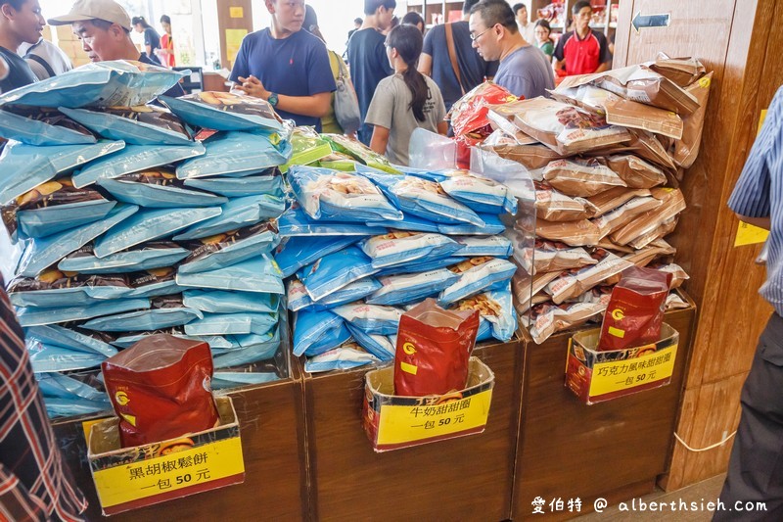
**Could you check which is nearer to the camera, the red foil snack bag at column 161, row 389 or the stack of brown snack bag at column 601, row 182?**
the red foil snack bag

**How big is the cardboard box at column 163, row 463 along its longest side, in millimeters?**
around 290 mm

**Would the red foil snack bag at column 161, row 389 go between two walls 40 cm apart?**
yes

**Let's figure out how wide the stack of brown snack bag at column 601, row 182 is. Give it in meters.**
around 0.51 m

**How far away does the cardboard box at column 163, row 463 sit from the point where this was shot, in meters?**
around 1.55 m

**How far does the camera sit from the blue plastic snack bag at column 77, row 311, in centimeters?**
around 159 cm

